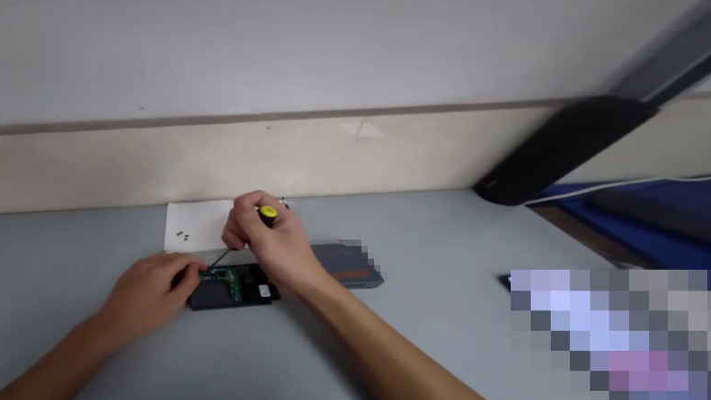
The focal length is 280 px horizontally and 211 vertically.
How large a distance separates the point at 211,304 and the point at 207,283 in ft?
0.106

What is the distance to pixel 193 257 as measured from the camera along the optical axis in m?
0.295

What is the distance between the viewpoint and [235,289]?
31.7cm

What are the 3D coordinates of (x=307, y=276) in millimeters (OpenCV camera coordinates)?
(-38, 89, 261)

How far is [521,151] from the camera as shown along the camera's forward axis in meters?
0.584

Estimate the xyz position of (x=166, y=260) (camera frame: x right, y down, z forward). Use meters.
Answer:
(-0.194, 0.091, 0.268)

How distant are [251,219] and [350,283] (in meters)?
0.188

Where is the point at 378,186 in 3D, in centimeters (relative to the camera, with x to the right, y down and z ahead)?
(3.3, -2.9, 55.7)

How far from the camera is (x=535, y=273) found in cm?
45.0

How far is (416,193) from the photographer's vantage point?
1.993 ft

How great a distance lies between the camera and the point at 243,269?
34.5 cm

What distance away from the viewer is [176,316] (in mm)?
251

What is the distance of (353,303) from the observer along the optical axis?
0.894 ft

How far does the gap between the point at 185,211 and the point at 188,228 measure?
4.6 cm

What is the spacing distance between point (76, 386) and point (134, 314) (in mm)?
92

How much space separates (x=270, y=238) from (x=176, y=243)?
0.624 feet

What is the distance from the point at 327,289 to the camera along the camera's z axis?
0.872ft
